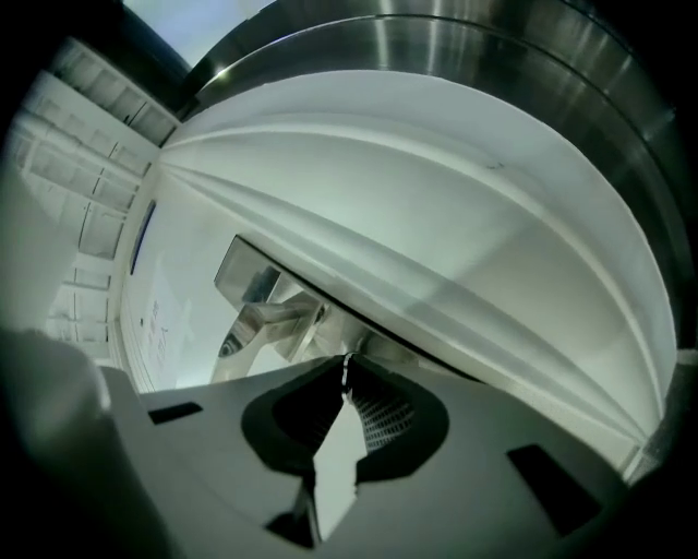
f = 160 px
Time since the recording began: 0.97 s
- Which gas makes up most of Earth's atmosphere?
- Nitrogen makes up most of Earth's atmosphere.
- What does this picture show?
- A fisheye view over a pale gripper shows a large white moulded surface, a shiny metal fitting and a curved band of brushed metal.
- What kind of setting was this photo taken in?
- It seems to be an indoor space with white surfaces and polished metal.
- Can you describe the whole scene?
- A wide-angle camera looks past a grey-white gripper with a dark opening in its middle. Beyond it are a shiny metal fitting and a big white surface with raised, curving ridges. Brushed metal arcs across the top, and a white structure with shelf-like compartments stands on the left.
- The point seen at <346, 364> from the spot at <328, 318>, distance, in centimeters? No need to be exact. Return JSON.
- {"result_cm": 4}
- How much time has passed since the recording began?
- 0.97 seconds have passed since the recording began.
